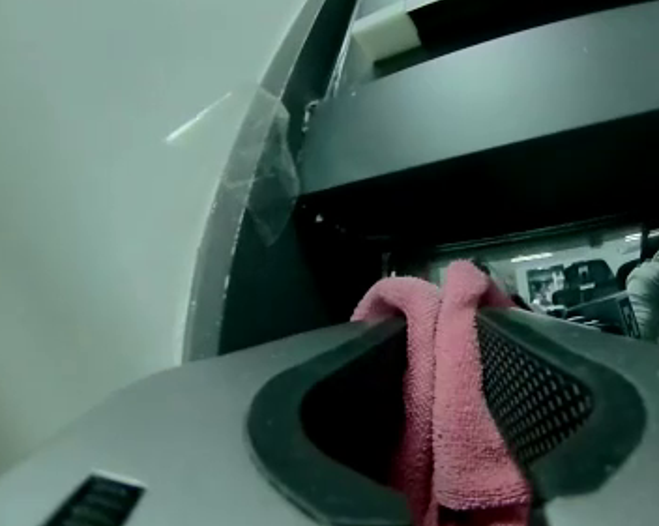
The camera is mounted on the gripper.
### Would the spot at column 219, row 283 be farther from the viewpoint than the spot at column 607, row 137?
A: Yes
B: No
A

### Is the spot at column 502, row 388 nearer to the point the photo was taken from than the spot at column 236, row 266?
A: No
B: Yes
B

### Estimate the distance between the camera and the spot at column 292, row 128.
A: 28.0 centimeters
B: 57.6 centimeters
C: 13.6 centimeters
C

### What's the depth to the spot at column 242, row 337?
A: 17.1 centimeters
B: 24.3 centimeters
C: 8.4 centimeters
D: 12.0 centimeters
D

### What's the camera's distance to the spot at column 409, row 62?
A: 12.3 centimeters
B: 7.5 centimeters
A

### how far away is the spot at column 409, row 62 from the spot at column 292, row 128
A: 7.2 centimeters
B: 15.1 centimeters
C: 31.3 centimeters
A

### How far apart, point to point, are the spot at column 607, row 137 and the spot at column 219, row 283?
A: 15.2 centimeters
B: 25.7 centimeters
A

